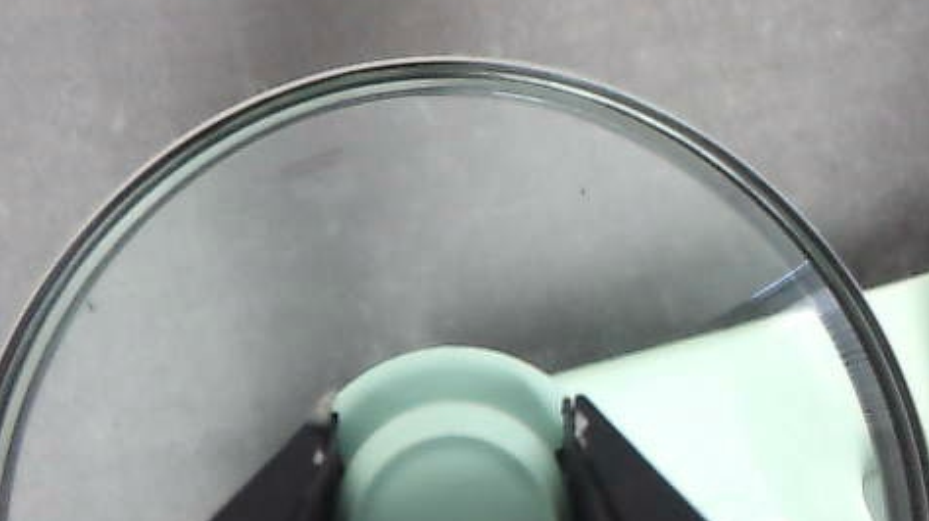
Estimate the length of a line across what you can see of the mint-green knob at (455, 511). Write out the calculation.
True span ~ 2.6 cm
Endpoints: (333, 517), (566, 506)
Apparent span = sqrt((566 - 333)**2 + (517 - 506)**2) = 233 px
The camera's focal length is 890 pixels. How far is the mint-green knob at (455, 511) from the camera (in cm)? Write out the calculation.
Depth = focal length * true span / apparent span = 890 * 2.6 / 233 = 9.9 cm
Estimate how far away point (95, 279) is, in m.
0.156
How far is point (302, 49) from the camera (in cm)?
43.5
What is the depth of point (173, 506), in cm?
37.2
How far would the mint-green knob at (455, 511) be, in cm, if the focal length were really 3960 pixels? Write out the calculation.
Depth = focal length * true span / apparent span = 3960 * 2.6 / 233 = 44.2 cm
